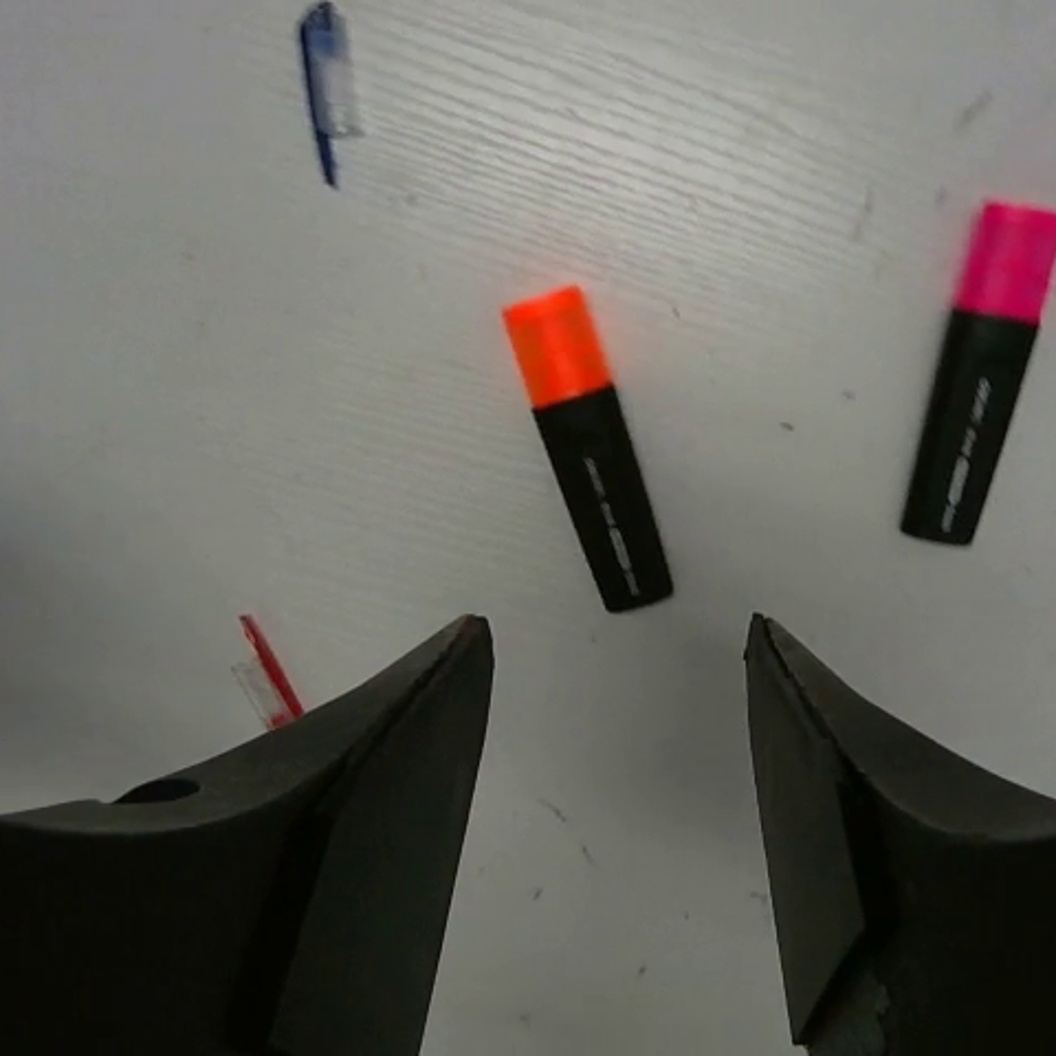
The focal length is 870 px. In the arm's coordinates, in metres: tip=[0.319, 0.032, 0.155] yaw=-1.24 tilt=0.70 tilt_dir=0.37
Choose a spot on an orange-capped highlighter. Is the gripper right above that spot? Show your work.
Orange-capped highlighter: at (590, 449)
Spot straight below the gripper: (650, 516)
Gap right in the picture ~ -0.019 m
Gap up in the picture ~ 0.021 m
Picture right, in the arm's axes = (cos(yaw), sin(yaw)) = (cos(-1.24), sin(-1.24)) = (0.325, -0.946)
Picture up, in the arm's axes = (-sin(yaw), cos(yaw)) = (0.946, 0.325)
Move = gap right * picture right + gap up * picture up = -0.019 * (0.325, -0.946) + 0.021 * (0.946, 0.325) = (0.014, 0.025) m
Goal = tip + move = (0.319, 0.032) + (0.014, 0.025) = (0.333, 0.057) m
Length of the move = sqrt(0.014**2 + 0.025**2) = 0.029 m
Lined up (within 0.02 m)? 0.029 >= 0.02, so no
